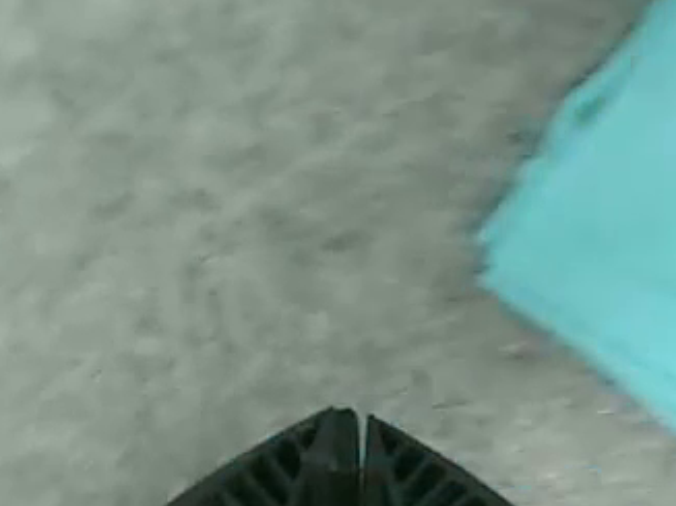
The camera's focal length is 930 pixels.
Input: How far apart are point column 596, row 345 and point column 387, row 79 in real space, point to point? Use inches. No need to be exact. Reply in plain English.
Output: Somewhere around 3 inches.
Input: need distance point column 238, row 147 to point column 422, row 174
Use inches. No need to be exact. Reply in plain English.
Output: Close to 2 inches.
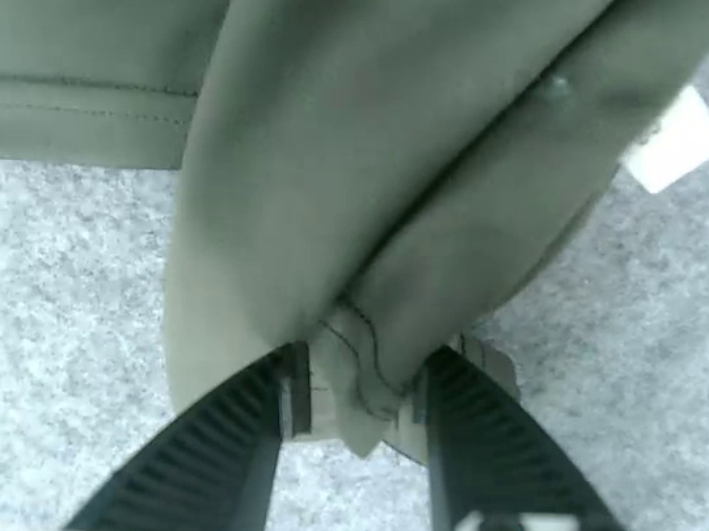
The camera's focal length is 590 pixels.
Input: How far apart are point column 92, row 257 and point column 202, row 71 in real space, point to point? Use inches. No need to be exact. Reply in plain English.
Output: Somewhere around 2 inches.
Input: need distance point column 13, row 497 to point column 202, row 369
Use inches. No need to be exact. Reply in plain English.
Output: Close to 4 inches.
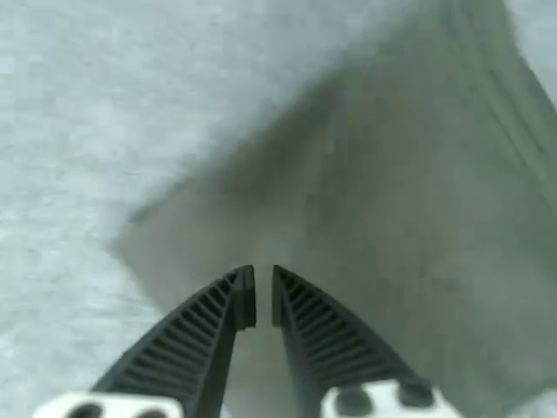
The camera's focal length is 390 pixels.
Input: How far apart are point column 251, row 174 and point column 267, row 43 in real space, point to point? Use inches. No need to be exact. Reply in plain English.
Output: Somewhere around 2 inches.
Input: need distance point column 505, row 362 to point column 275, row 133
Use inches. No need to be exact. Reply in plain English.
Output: Close to 5 inches.
